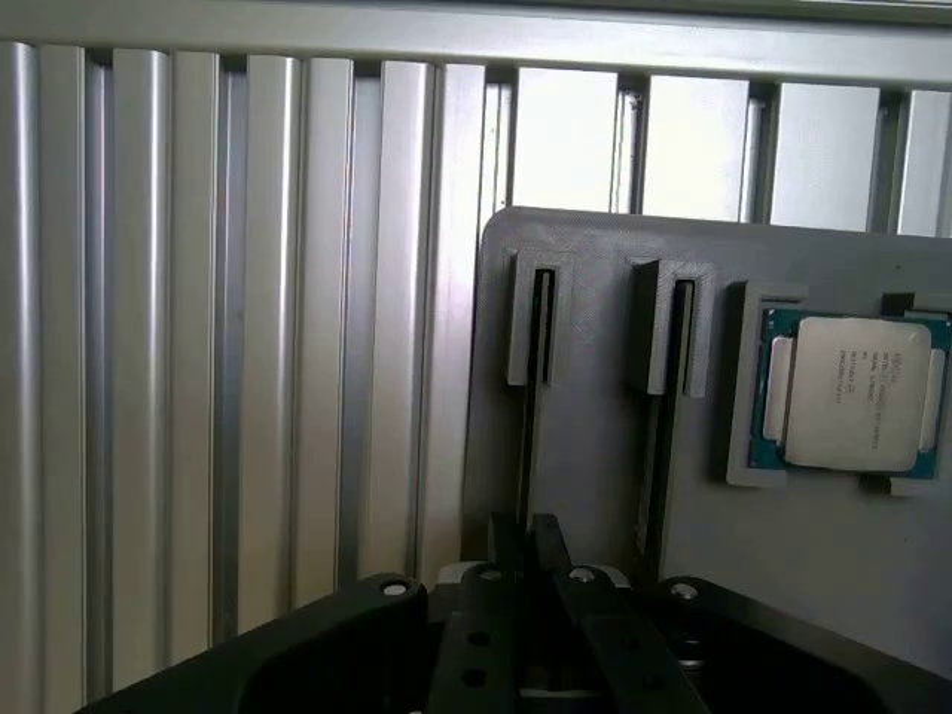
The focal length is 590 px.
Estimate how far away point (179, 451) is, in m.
0.185
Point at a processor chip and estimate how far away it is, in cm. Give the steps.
Location: (860, 371)
Endpoints: (849, 469), (866, 318)
Size in the image = sqrt((866 - 849)^2 + (469 - 318)^2) = 152 px
Physical size: about 4.2 cm
Distance from the camera = focal length * physical size / size in the image = 590 * 4.2 / 152 = 16.3 cm
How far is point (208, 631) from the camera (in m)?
0.188
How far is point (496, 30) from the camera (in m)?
0.176
